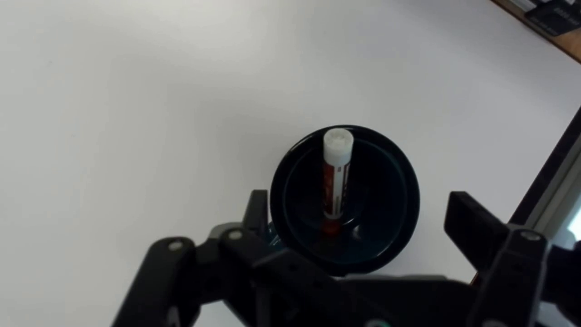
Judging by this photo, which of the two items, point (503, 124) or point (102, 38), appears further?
point (503, 124)

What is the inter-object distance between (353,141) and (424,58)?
146 mm

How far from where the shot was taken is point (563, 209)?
0.326 m

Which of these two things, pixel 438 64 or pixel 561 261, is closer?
pixel 561 261

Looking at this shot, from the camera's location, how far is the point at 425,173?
317 mm

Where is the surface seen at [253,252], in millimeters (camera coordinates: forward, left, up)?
(105, 12, -27)

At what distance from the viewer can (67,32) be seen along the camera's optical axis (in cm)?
28.9

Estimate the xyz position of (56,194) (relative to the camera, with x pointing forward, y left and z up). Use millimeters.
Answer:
(296, 209, -26)

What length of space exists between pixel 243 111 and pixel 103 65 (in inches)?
5.03

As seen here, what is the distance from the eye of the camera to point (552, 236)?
1.075 ft

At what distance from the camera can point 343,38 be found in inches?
12.03

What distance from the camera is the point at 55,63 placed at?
0.951ft

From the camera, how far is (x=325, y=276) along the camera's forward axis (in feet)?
0.290

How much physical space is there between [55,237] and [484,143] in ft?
1.330

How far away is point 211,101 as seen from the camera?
0.300 metres

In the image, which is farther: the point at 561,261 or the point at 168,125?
the point at 168,125

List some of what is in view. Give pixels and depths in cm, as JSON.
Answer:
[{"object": "marker", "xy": [335, 181], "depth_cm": 22.4}]

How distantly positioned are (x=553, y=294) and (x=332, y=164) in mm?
125
